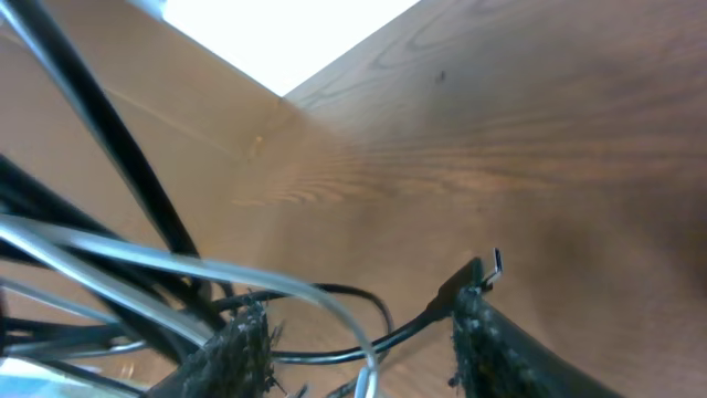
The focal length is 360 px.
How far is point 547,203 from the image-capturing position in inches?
9.40

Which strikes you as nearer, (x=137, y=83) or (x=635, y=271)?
(x=635, y=271)

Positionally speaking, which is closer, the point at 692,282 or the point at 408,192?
the point at 692,282

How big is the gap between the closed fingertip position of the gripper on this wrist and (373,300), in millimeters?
241

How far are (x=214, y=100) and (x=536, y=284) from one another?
92.0cm

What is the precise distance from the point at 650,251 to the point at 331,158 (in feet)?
1.385

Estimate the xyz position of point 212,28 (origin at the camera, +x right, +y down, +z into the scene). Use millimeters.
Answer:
(-332, -407, 859)

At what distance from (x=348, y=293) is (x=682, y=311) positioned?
0.257m

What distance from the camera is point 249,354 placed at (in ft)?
0.253

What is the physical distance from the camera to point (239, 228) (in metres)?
0.771

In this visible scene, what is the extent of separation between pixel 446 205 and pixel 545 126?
3.83 inches

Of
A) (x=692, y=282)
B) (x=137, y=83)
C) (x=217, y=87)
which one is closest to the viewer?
(x=692, y=282)

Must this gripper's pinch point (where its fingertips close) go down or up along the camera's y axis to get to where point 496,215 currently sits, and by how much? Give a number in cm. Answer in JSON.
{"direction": "up", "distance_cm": 2.2}

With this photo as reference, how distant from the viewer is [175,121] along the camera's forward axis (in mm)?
893

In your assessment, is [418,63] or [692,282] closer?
[692,282]

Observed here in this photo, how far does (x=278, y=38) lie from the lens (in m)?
0.798

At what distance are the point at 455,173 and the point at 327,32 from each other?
52.6 centimetres

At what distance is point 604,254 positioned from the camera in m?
0.198

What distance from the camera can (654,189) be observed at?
19.3 centimetres

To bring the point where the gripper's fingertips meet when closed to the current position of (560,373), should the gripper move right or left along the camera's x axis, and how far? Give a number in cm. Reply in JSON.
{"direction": "right", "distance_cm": 3.5}

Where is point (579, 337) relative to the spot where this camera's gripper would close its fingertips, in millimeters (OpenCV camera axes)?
(123, 40, 95)

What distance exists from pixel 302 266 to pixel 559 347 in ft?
1.078

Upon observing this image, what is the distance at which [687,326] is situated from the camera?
0.159m

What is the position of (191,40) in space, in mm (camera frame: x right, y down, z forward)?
(-408, -403, 916)

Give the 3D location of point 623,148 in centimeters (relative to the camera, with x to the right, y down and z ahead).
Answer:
(16.6, -2.9, 21.5)

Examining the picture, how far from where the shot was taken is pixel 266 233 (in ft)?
2.052

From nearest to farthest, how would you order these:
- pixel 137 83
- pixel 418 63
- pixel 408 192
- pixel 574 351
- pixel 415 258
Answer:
pixel 574 351 → pixel 415 258 → pixel 408 192 → pixel 418 63 → pixel 137 83
